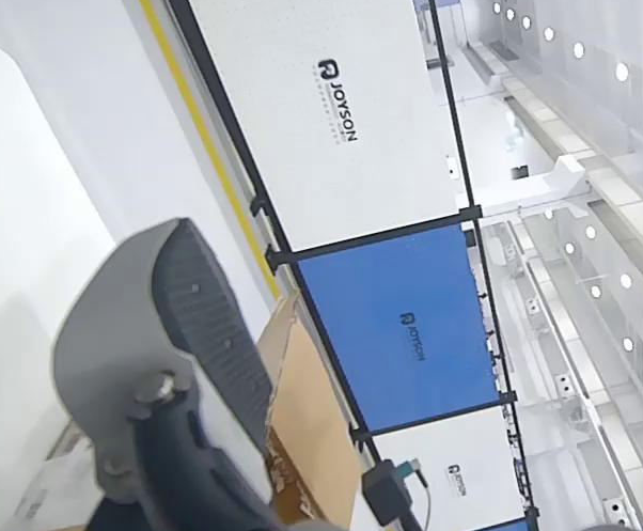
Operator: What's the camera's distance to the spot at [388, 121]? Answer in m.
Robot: 2.65 m
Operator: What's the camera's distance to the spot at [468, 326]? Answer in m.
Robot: 3.28 m
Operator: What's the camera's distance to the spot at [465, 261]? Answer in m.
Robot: 3.02 m
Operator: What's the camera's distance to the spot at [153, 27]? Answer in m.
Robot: 2.43 m
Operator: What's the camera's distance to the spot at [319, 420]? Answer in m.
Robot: 0.64 m
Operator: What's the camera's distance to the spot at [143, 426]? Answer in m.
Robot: 0.07 m
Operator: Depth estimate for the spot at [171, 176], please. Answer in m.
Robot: 2.35 m
